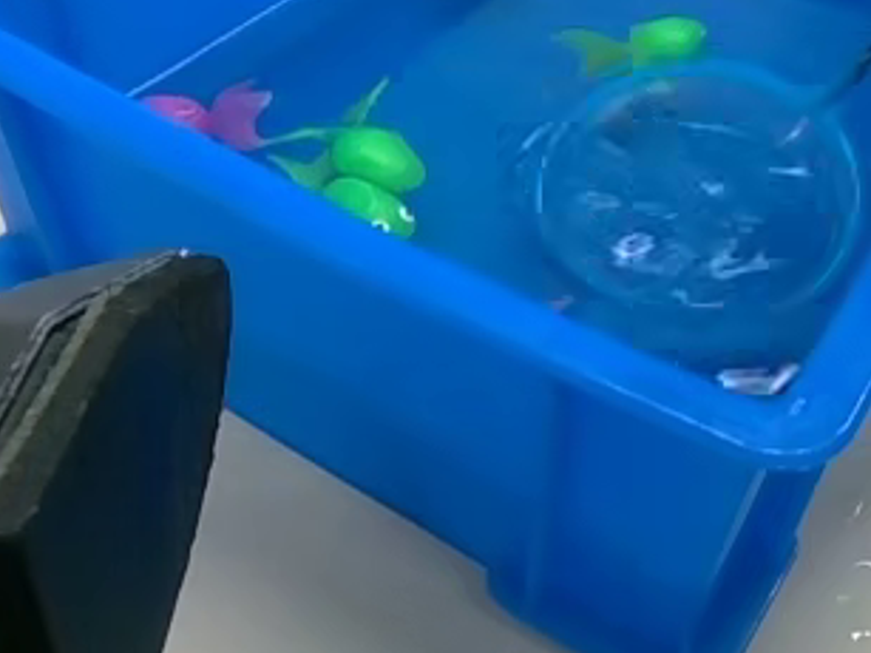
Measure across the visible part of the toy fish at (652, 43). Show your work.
Physical size ≈ 3.7 cm
Opposite edges: (579, 53), (706, 37)
Size in the image = sqrt((706 - 579)^2 + (53 - 37)^2) = 128 px
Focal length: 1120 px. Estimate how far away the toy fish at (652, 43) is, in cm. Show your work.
Depth = focal length * physical size / size in the image = 1120 * 3.7 / 128 = 32.4 cm
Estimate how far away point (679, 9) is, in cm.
33.3
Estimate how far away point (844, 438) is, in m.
0.148
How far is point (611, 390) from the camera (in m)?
0.149
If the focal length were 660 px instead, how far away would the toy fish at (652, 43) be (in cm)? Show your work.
Depth = focal length * physical size / size in the image = 660 * 3.7 / 128 = 19.1 cm
